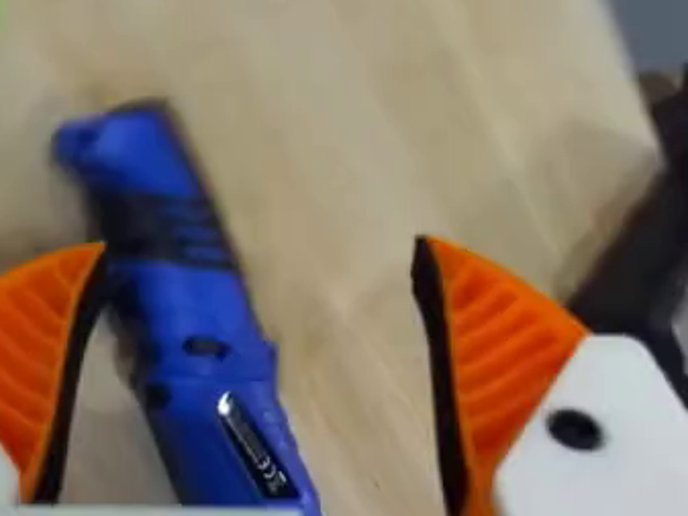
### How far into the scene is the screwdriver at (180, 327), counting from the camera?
25.6 centimeters

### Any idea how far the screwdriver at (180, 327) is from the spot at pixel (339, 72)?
15.1 centimeters

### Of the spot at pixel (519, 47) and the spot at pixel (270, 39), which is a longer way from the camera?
the spot at pixel (519, 47)

